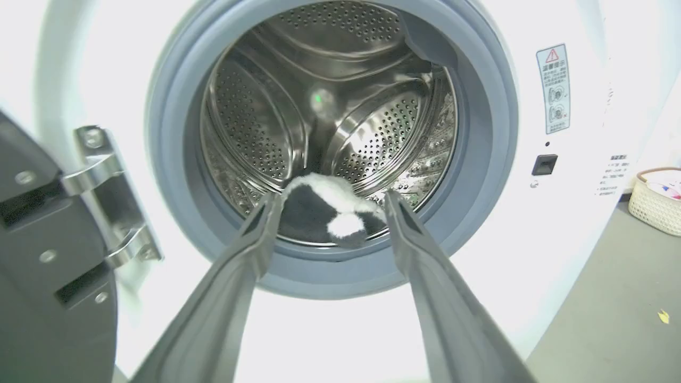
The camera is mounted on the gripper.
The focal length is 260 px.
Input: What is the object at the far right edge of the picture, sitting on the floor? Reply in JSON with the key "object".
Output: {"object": "a cream-coloured woven basket"}
Input: What depth does the camera see the point located at (324,210) at? A rough figure will do. Tell me briefly.
Output: Roughly 45 centimeters.
Input: Distance of the steel hinge located at (106,186) from the lens? A rough figure will do. Use a full sentence.
Output: The camera is 24 centimeters from the steel hinge located at (106,186).
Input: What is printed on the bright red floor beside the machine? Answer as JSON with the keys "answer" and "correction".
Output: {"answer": null, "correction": "The floor is grey, not bright red, and no printing can be seen on it."}
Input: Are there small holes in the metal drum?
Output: Yes, many.
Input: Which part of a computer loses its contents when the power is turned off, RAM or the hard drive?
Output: RAM
